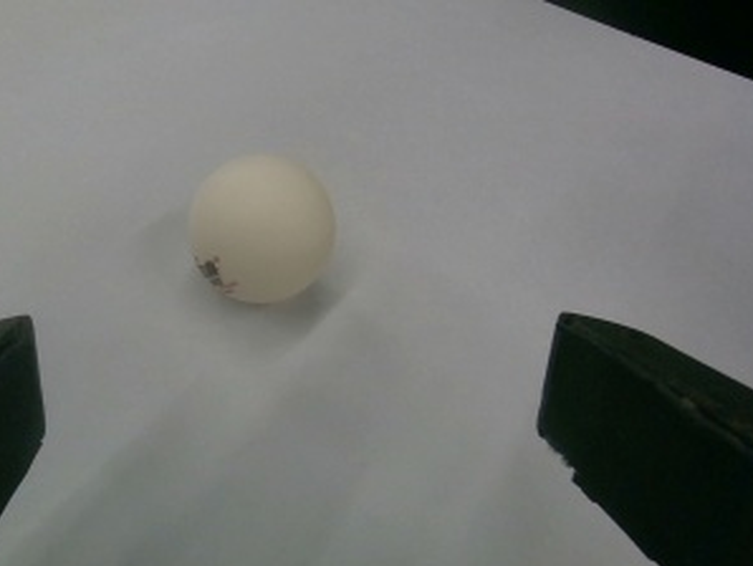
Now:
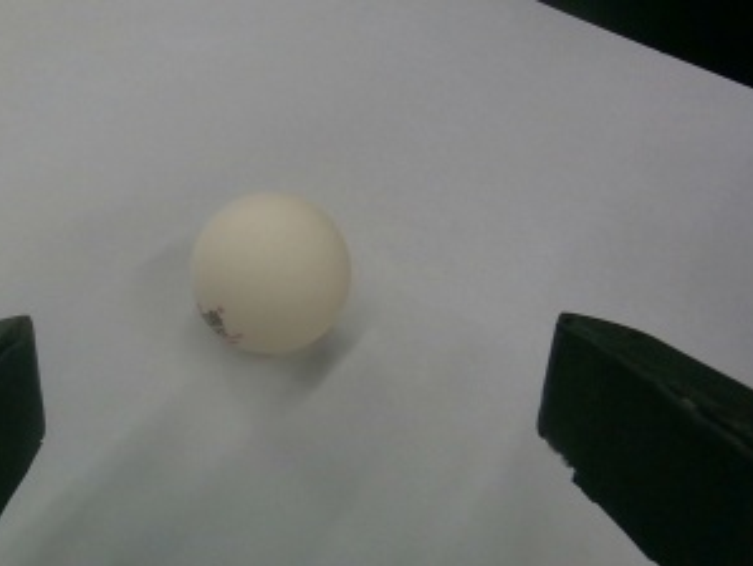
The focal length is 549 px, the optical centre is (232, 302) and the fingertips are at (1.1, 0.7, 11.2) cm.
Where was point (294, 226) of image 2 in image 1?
[283, 185]
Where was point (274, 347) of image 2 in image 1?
[268, 296]
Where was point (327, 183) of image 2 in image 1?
[315, 156]
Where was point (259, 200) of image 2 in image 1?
[251, 161]
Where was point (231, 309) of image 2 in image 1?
[226, 259]
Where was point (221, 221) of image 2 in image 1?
[216, 180]
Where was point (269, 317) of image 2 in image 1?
[261, 264]
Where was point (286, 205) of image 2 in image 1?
[276, 165]
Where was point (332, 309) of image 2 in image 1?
[319, 258]
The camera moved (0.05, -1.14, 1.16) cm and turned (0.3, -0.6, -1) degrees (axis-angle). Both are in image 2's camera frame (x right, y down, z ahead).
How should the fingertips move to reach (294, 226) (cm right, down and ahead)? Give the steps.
Match in image 1: (283, 185)
Lens distortion: small
Corrected for the turn = (283, 185) rotated by (-0.3, 0.6, 1) degrees = (291, 189)
Disparity in y = 189 - 226 = -37 px
Pixels from centre = 189 - 302 = -113 px
Depth = (focal length × move down - pixels from centre × move ahead) / disparity = (549 × (-1.14) - (-113) × 1.16) / (-37) = (-625.86 - (-131.08)) / (-37) = -494.78 / (-37) = 13.4 cm
Right of the camera = (x - centre x) × depth / focal length = (294 - 232) × 13.4 / 549 = 1.5 cm
Down from the camera = (y - centre y) × depth / focal length = (226 - 302) × 13.4 / 549 = -1.9 cm
From the fingertips = (right, down, depth) - fingertips = (1.5, -1.9, 13.4) - (1.1, 0.7, 11.2) = (0.4, -2.6, 2.2) cm
If I closed now, would that point be between the fingertips? no
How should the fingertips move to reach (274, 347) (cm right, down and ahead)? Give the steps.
Match in image 1: (268, 296)
Lens distortion: small
Corrected for the turn = (268, 296) rotated by (-0.3, 0.6, 1) degrees = (274, 300)
Disparity in y = 300 - 347 = -47 px
Pixels from centre = 300 - 302 = -2 px
Depth = (focal length × move down - pixels from centre × move ahead) / disparity = (549 × (-1.14) - (-2) × 1.16) / (-47) = (-625.86 - (-2.32)) / (-47) = -623.54 / (-47) = 13.3 cm
Right of the camera = (x - centre x) × depth / focal length = (274 - 232) × 13.3 / 549 = 1.0 cm
Down from the camera = (y - centre y) × depth / focal length = (347 - 302) × 13.3 / 549 = 1.1 cm
From the fingertips = (right, down, depth) - fingertips = (1.0, 1.1, 13.3) - (1.1, 0.7, 11.2) = (-0.1, 0.4, 2.1) cm
If I closed now, would that point be between the fingertips? no
